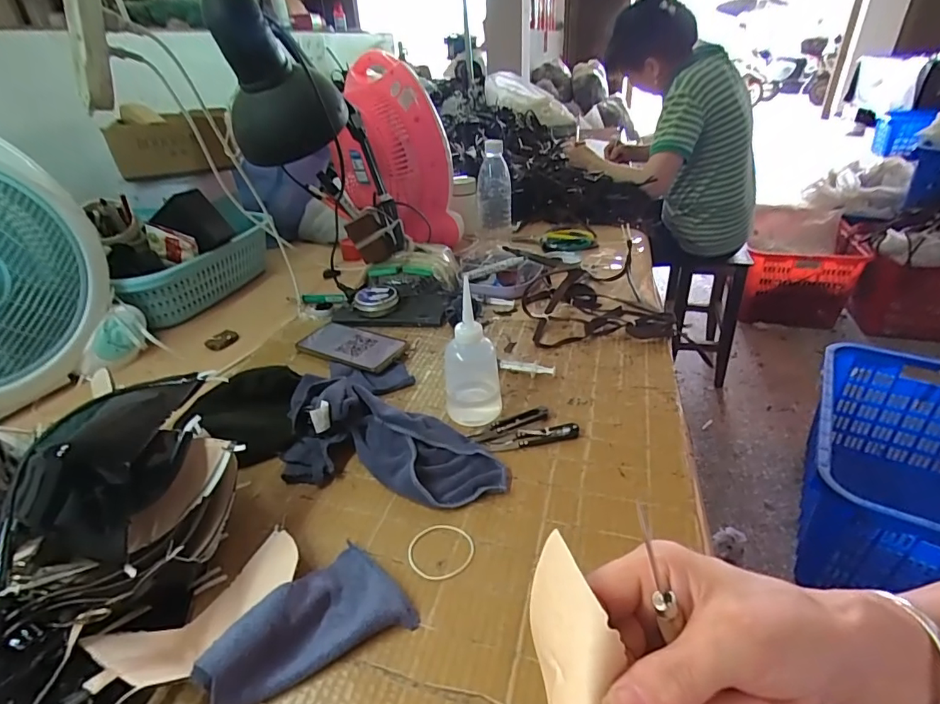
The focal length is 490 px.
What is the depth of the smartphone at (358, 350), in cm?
71.4
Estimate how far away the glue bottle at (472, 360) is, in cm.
54.8
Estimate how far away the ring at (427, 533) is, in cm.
43.4
